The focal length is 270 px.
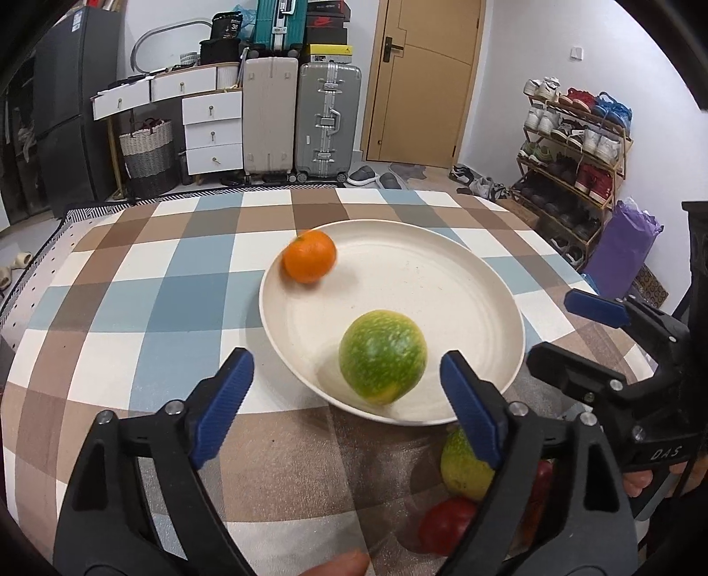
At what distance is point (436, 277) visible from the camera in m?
0.24

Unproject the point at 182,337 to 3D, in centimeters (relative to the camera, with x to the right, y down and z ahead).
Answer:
(-11.8, 4.3, 16.6)

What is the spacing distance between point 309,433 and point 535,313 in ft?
0.78

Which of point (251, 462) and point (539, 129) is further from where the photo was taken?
point (539, 129)

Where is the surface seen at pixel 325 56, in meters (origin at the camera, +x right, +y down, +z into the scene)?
(-0.120, -1.265, 1.178)

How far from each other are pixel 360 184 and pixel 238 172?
74.8 centimetres

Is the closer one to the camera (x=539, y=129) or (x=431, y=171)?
(x=539, y=129)

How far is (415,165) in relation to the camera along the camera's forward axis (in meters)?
2.14

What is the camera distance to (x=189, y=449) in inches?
2.08

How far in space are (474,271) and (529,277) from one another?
0.11 meters

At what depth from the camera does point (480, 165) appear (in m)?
1.99

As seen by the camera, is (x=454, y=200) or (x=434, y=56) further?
(x=434, y=56)

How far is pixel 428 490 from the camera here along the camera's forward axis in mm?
108

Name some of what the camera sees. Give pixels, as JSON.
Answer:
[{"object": "shoe rack", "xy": [575, 146]}]

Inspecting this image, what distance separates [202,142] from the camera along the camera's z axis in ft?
4.09

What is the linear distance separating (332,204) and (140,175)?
1.56 metres

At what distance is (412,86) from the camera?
1.71 meters

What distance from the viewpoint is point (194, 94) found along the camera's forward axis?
1.05 metres
